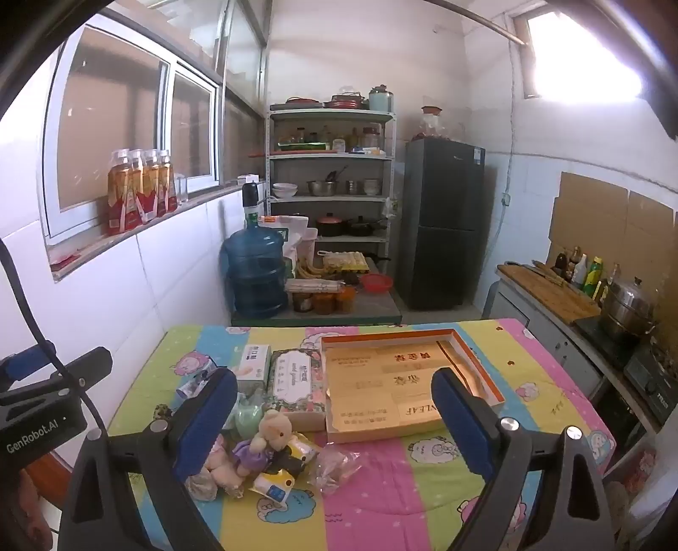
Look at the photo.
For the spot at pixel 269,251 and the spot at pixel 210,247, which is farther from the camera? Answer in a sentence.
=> The spot at pixel 269,251 is the more distant one.
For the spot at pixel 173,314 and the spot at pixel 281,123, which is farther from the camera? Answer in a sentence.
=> The spot at pixel 281,123 is the more distant one.
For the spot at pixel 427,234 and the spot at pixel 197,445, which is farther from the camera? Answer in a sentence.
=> The spot at pixel 427,234 is the more distant one.
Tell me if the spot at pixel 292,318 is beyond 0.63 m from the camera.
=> Yes
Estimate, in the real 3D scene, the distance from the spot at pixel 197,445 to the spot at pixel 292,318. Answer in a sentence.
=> They're about 1.128 m apart.
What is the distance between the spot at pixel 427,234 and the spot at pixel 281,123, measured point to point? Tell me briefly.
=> Around 1.605 m.
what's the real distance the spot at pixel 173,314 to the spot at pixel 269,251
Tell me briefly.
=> Looks like 0.534 m.
